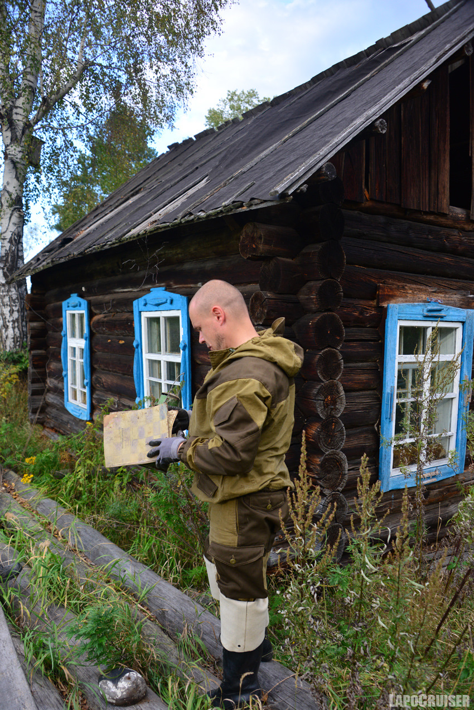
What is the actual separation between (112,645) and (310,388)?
2073 mm

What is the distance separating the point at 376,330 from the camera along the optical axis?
4102mm

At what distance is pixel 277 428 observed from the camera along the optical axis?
221 cm

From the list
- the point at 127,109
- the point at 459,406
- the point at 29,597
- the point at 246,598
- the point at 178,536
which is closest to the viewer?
the point at 246,598

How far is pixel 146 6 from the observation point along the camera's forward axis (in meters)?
11.9

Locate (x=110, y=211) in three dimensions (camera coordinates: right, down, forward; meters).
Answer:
(-1.90, -2.14, 7.20)

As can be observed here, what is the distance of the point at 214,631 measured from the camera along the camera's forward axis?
272 cm

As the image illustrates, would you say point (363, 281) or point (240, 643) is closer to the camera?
point (240, 643)

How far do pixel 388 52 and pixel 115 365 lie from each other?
4667 mm

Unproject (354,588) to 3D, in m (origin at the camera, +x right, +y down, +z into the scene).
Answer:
(0.53, 1.04, 2.15)

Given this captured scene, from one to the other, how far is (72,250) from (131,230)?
5.37 feet

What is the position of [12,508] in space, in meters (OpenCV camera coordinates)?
(-2.03, 1.38, 4.34)

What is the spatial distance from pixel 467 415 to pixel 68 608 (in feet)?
9.77

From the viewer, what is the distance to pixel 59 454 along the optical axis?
6.11 m

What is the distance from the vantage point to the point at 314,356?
3584 mm

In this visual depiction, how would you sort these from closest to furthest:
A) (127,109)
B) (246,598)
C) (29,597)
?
(246,598)
(29,597)
(127,109)

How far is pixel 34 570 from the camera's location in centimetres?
325

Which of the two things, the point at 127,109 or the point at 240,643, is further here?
the point at 127,109

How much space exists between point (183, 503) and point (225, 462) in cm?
183

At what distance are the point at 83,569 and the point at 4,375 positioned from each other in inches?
246

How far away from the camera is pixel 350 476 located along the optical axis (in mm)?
3979

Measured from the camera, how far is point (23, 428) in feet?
26.0

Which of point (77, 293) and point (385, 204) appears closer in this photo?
point (385, 204)
